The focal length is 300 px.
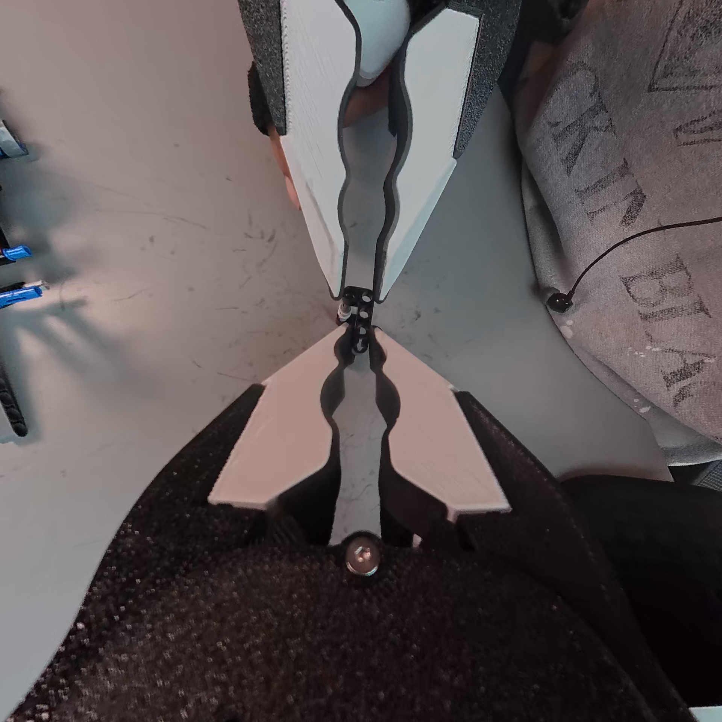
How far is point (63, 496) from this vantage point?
0.150m

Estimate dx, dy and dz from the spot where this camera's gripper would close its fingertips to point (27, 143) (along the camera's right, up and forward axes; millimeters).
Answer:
(-183, 105, 14)

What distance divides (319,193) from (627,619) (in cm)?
14.0

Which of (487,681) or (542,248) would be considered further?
(542,248)

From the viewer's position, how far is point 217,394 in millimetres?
170

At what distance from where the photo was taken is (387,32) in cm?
11.7

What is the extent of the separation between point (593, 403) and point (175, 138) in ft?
1.064

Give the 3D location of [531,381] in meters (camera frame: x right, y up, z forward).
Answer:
(0.118, -0.014, 0.209)

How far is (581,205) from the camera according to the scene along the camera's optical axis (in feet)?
0.620

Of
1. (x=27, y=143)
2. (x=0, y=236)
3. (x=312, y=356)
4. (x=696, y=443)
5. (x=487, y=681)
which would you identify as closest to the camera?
(x=487, y=681)

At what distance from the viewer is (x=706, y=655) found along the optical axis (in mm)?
185

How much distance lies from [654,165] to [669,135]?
13 mm

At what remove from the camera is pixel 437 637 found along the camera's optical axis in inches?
1.69

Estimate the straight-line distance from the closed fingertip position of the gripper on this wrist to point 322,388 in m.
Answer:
0.062

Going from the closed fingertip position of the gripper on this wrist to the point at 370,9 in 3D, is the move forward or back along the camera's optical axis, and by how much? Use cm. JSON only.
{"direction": "back", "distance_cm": 4.1}

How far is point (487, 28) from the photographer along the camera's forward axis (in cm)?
10.5

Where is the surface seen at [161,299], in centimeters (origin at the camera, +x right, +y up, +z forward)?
(-11.2, 3.5, 17.0)

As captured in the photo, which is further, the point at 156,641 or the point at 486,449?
the point at 486,449

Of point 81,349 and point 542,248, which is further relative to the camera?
point 542,248

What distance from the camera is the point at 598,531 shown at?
0.185 m

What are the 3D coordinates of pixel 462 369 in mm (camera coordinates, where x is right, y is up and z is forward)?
(67, -5, 200)

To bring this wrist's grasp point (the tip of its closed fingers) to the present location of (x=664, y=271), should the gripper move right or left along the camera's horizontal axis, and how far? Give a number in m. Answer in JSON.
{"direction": "right", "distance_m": 0.176}

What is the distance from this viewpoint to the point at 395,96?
11.7 cm

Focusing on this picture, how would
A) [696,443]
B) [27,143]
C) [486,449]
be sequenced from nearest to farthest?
[486,449] < [27,143] < [696,443]

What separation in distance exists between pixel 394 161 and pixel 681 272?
0.175 metres

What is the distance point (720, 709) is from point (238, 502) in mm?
358

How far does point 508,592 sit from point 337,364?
0.249ft
